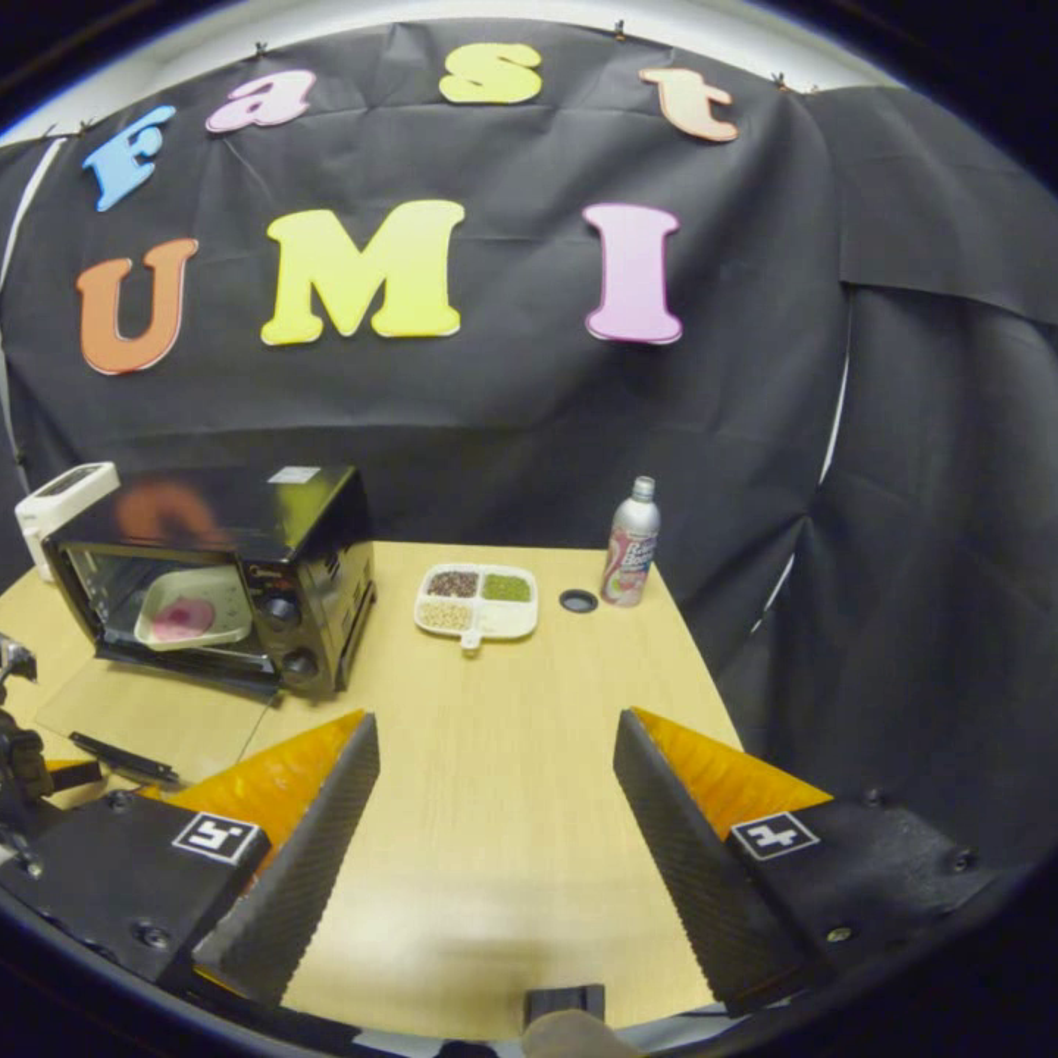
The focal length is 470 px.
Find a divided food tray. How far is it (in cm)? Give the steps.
Pixel: (456, 612)
Edge pixels: (415, 606), (537, 606)
Apparent size = 537 - 415 = 122 px
Physical size ≈ 15.9 cm
Distance = focal length * physical size / apparent size = 470 * 15.9 / 122 = 61.3 cm
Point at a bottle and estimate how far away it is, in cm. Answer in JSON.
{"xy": [638, 516], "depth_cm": 58.1}
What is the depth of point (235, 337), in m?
0.690
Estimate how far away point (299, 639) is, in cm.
40.9
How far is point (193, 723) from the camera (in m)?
0.401
